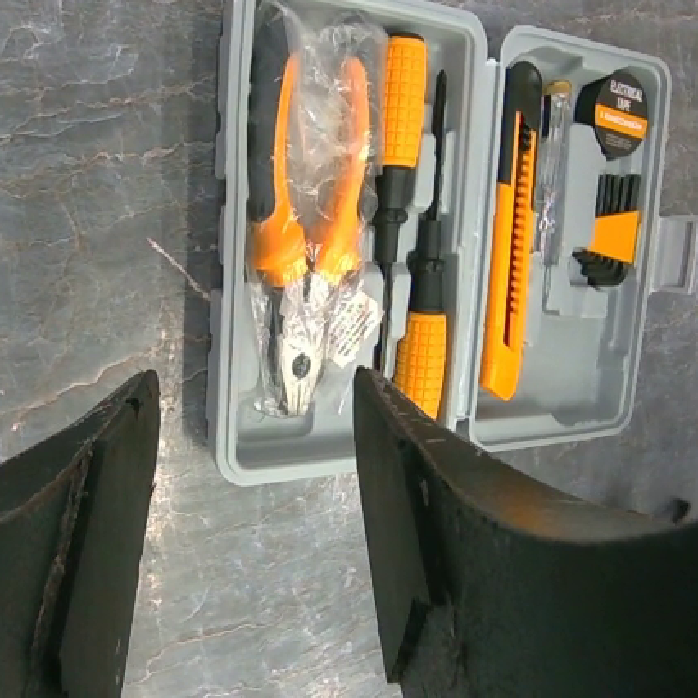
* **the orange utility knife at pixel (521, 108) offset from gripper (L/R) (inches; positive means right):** +4.8
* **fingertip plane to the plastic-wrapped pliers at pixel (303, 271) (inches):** 3.8
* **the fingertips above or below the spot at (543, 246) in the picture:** below
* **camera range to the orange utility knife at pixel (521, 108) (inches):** 11.6
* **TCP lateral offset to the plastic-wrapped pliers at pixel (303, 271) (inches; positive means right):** +0.7
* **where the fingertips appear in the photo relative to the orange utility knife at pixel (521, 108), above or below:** below
